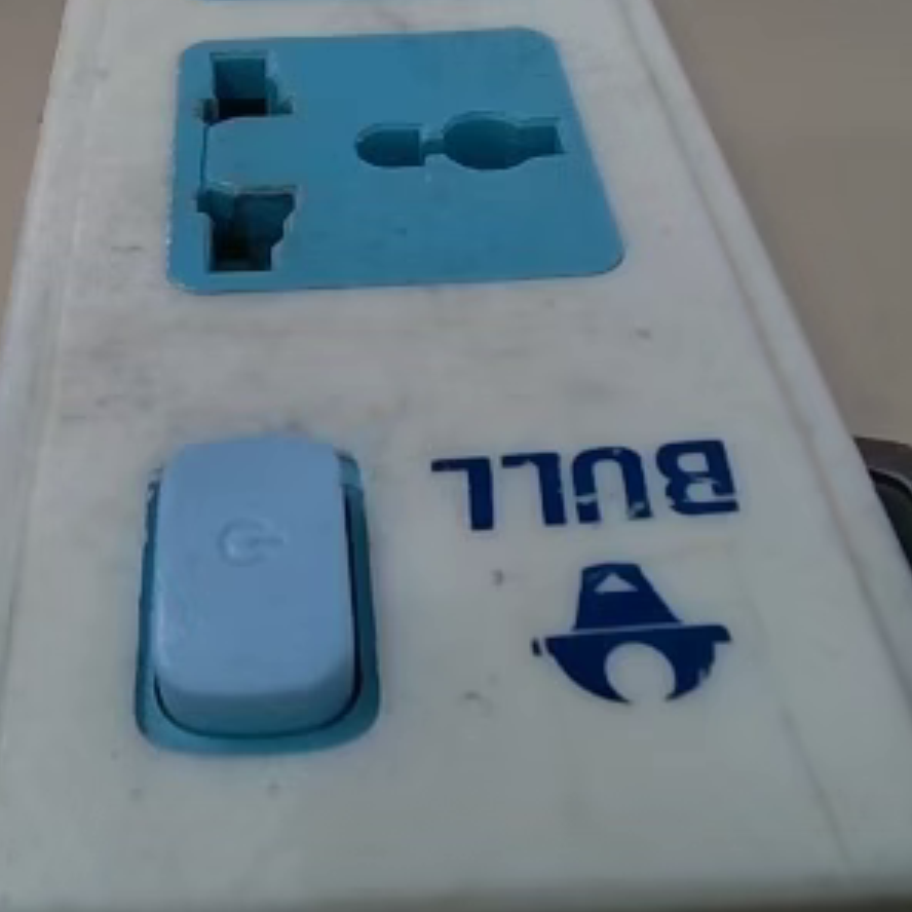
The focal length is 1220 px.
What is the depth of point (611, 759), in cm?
6.2
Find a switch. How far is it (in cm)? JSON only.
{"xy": [251, 630], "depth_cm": 6.3}
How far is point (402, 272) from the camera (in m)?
0.084
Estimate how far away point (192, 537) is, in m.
0.066
